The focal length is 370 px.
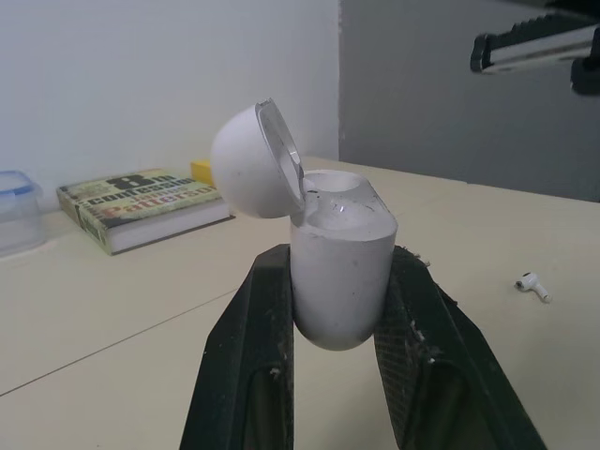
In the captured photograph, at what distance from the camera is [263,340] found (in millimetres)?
60

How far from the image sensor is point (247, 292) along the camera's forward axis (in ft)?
0.233

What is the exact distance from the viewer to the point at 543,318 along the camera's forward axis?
26.9 cm

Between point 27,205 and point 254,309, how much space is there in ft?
1.475

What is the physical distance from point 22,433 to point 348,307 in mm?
219

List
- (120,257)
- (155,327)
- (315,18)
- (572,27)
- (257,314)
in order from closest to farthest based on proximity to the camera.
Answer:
1. (257,314)
2. (572,27)
3. (155,327)
4. (120,257)
5. (315,18)

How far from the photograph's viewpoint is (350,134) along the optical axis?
2.884ft

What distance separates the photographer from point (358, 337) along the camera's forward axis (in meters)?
0.076

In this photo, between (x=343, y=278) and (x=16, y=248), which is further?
(x=16, y=248)

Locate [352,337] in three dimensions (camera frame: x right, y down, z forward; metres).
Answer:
(0.010, 0.023, 0.076)

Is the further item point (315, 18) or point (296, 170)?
point (315, 18)

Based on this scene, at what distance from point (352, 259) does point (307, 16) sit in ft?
2.713

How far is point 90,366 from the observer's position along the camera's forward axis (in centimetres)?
23.9

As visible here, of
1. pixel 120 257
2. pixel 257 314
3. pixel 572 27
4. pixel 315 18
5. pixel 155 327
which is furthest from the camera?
pixel 315 18

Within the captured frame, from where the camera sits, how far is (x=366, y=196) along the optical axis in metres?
0.075

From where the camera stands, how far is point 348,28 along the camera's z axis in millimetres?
811

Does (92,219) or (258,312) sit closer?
(258,312)

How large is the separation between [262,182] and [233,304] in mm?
24

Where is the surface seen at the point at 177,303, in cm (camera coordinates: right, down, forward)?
(-10.2, 6.5, 30.5)

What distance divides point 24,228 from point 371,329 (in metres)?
0.462

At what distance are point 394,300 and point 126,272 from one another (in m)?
0.349

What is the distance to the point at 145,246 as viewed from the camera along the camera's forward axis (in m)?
0.417

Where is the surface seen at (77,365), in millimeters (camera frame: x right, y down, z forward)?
(-147, 92, 240)
